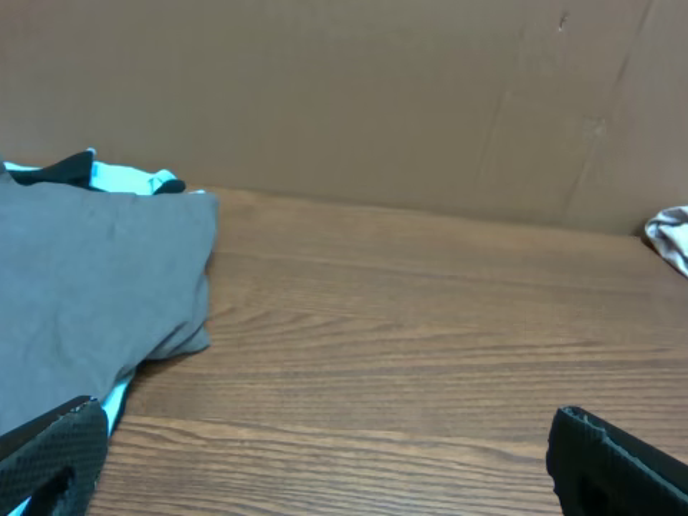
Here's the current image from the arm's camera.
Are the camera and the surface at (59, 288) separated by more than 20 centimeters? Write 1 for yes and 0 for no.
1
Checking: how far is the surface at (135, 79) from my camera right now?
53.6 centimeters
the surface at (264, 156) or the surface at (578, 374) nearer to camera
the surface at (578, 374)
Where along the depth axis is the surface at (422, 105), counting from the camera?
57.5 centimeters
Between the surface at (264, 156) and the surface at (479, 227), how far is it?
29.7 centimeters
